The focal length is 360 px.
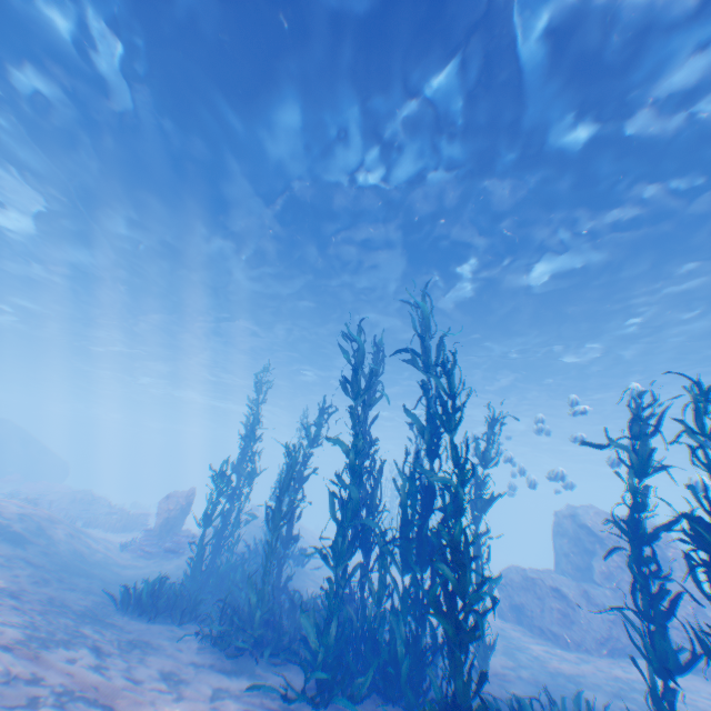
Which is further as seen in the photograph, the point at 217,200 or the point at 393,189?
the point at 217,200

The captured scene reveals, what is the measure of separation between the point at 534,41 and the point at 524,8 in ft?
2.27

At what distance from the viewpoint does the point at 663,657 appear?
4.99 metres

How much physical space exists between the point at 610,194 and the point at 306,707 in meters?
14.4

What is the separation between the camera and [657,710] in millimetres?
4859

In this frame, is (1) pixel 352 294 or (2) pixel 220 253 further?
(1) pixel 352 294

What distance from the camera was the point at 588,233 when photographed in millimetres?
12211

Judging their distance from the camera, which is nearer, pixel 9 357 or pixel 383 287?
pixel 383 287

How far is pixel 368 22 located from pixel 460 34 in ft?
6.71

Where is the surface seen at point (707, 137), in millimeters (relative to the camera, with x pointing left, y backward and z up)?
(-8847, -8945, 5493)

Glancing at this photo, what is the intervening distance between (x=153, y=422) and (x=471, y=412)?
192ft

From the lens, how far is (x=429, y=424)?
7.62m

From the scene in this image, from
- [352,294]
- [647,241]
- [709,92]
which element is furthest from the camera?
[352,294]

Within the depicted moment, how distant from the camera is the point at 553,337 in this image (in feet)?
61.0

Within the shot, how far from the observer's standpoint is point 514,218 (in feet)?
39.5

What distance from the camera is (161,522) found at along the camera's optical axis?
16.2 meters

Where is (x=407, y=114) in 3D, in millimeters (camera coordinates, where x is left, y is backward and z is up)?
(-1380, -9500, 6427)

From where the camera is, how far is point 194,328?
79.2ft

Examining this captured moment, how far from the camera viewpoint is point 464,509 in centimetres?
610

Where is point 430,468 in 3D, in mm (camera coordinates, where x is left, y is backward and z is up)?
(-1547, -7336, -2327)

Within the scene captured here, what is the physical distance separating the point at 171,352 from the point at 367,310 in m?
19.0

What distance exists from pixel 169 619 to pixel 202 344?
20937 millimetres

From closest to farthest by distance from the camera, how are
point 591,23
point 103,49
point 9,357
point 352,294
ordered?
1. point 591,23
2. point 103,49
3. point 352,294
4. point 9,357
